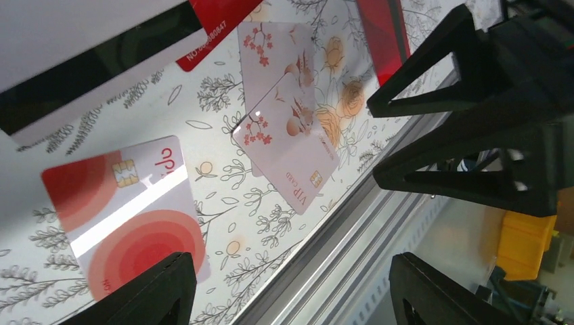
To make the red card @ [224, 15] bump the red-circle card @ [120, 192] by a sideways shove, should the shove go leftward or rightward, as the camera sees it? Answer: leftward
If a detector's box slid from the red-circle card @ [120, 192] onto the red card @ [224, 15] by mistake, did it slide right or left? Answer: right
Picture a shutter sliding up over the image from the bottom. Which gets covered first: the red card @ [224, 15] or the red-circle card @ [120, 192]? Answer: the red-circle card
